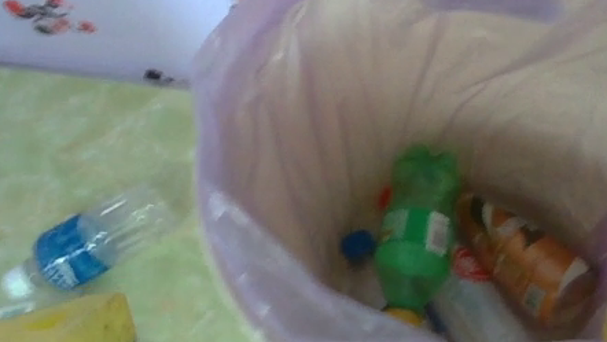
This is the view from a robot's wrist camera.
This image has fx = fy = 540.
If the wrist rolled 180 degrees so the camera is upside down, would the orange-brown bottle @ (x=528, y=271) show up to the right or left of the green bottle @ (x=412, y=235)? Left.
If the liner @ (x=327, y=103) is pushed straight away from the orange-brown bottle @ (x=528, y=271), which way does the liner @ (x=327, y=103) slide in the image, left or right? Left.
